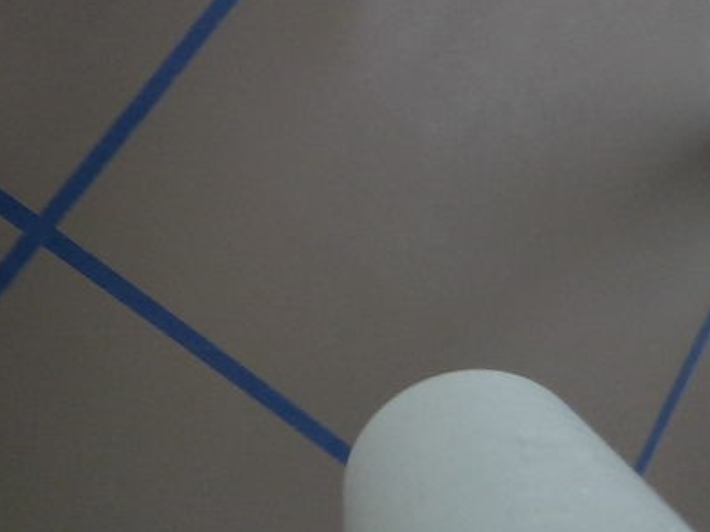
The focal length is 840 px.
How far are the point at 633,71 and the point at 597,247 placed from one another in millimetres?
122

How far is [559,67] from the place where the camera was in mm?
530

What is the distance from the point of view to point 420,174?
483 mm

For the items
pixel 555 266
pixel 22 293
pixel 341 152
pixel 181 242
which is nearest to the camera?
pixel 22 293

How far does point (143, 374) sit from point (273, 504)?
9.9cm

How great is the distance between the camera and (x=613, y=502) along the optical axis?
0.605ft

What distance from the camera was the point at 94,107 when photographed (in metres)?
0.39

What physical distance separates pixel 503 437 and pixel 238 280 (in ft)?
0.80

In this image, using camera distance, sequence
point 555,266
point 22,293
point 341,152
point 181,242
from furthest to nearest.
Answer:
point 555,266
point 341,152
point 181,242
point 22,293

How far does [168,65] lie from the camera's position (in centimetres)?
41.0

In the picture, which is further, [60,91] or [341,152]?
[341,152]

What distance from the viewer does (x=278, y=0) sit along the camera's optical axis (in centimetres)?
43.8

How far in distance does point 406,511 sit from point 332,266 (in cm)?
26.8

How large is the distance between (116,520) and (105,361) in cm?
7.6

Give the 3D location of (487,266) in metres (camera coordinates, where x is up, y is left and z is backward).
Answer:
(0.000, -0.078, -0.506)

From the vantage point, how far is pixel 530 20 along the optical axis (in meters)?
0.52

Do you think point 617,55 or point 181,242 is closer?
point 181,242

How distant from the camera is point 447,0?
0.49m

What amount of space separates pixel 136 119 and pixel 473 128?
202 millimetres

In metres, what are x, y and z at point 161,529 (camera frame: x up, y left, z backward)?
(-0.128, 0.095, -0.413)

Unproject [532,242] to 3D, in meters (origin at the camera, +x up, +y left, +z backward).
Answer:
(0.015, -0.108, -0.522)

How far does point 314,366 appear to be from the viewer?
0.45 metres

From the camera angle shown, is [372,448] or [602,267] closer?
[372,448]
